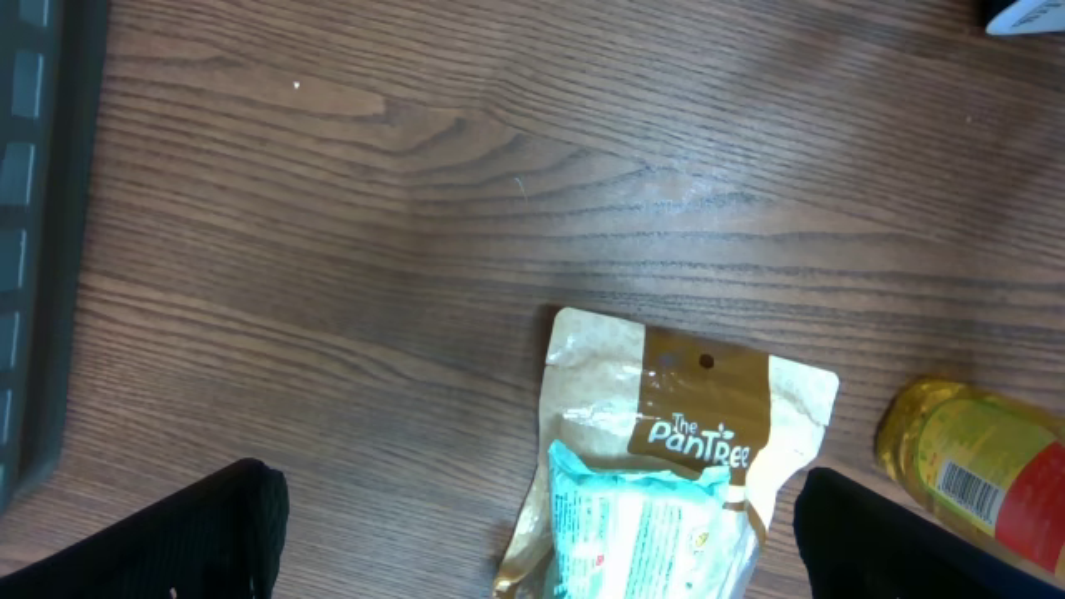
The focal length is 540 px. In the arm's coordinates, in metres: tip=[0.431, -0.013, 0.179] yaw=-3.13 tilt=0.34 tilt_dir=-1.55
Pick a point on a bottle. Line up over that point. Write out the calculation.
Bottle: at (970, 450)
Where the gripper would land: (533, 323)
Gap right in the image ≈ 0.187 m
Gap up in the image ≈ -0.044 m
Image right, in the arm's axes = (cos(yaw), sin(yaw)) = (cos(-3.13), sin(-3.13)) = (-1.000, -0.012)
Image up, in the arm's axes = (-sin(yaw), cos(yaw)) = (0.012, -1.000)
Move = gap right × image right + gap up × image up = 0.187 × (-1.000, -0.012) + (-0.044) × (0.012, -1.000) = (-0.188, 0.042) m
New position = tip + move = (0.431, -0.013) + (-0.188, 0.042) = (0.243, 0.029) m
Length of the move = √((-0.188)² + 0.042²) = 0.193 m
Lined up already (within 0.02 m)? 0.193 ≥ 0.02, so no
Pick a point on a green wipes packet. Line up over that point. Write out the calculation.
Green wipes packet: at (644, 538)
Where the gripper would land: (533, 323)
Gap right in the image ≈ 0.048 m
Gap up in the image ≈ -0.083 m
Image right, in the arm's axes = (cos(yaw), sin(yaw)) = (cos(-3.13), sin(-3.13)) = (-1.000, -0.012)
Image up, in the arm's axes = (-sin(yaw), cos(yaw)) = (0.012, -1.000)
Move = gap right × image right + gap up × image up = 0.048 × (-1.000, -0.012) + (-0.083) × (0.012, -1.000) = (-0.049, 0.082) m
New position = tip + move = (0.431, -0.013) + (-0.049, 0.082) = (0.382, 0.069) m
Length of the move = √((-0.049)² + 0.082²) = 0.096 m
Lined up already (within 0.02 m)? 0.096 ≥ 0.02, so no
